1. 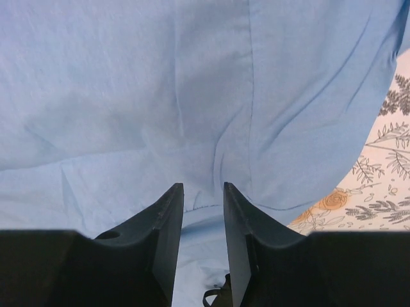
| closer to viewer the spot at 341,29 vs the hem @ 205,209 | The spot at 341,29. |
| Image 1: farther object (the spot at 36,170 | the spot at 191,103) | The spot at 36,170. |
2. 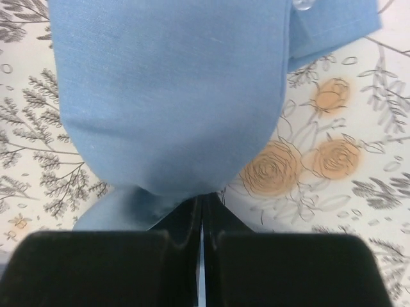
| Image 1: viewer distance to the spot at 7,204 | 29.3 cm. |
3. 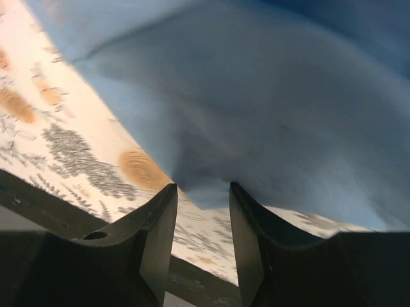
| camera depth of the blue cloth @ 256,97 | 11.0 cm. |
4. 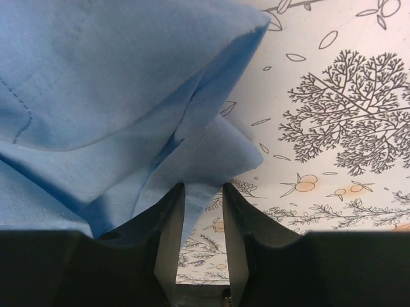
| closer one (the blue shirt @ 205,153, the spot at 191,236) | The blue shirt @ 205,153. |
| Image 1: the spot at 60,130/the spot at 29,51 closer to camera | The spot at 29,51. |
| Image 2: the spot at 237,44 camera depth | 12.7 cm. |
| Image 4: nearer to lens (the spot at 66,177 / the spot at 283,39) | The spot at 283,39. |
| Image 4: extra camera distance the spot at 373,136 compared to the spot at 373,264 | 8.9 cm. |
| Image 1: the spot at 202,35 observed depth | 18.3 cm. |
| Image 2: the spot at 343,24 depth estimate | 12.7 cm. |
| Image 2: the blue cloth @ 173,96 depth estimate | 13.4 cm. |
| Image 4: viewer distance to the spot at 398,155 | 12.7 cm. |
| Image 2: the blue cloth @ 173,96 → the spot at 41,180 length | 12.0 cm. |
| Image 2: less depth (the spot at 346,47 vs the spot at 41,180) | The spot at 346,47. |
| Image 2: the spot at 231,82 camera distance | 13.2 cm. |
